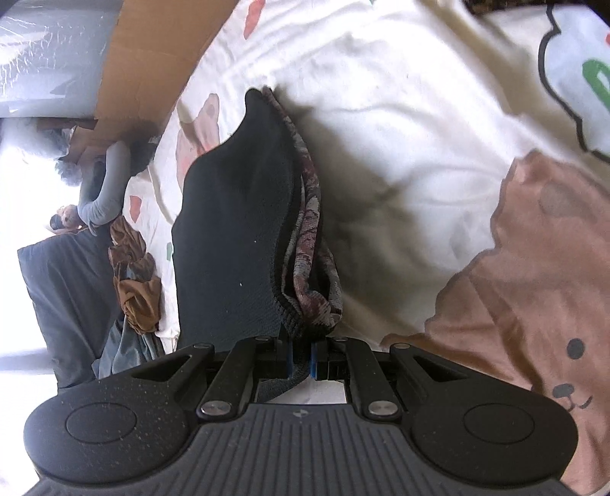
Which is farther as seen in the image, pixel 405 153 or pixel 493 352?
pixel 405 153

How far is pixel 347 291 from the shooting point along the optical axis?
0.196 meters

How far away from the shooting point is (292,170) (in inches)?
6.15

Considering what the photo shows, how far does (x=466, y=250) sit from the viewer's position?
13.0 centimetres

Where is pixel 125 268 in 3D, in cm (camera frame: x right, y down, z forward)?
(-45.6, 2.6, 63.5)

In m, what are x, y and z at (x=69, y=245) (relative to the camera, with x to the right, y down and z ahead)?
(-0.787, -0.044, 0.726)

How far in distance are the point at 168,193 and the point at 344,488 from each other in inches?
23.47

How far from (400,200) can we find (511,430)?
14.3 centimetres

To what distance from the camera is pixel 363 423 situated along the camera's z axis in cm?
5.1

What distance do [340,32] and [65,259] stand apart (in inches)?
39.22

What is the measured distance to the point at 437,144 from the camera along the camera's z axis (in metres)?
0.139

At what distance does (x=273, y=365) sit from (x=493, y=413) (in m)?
0.070

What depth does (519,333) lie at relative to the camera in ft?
0.362

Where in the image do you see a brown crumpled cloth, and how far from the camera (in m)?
(137, 282), 0.604 m

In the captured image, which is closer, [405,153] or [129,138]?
[405,153]

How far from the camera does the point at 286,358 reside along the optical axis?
93 mm

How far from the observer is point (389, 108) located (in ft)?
0.532

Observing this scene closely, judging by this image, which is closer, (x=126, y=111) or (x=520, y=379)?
(x=520, y=379)
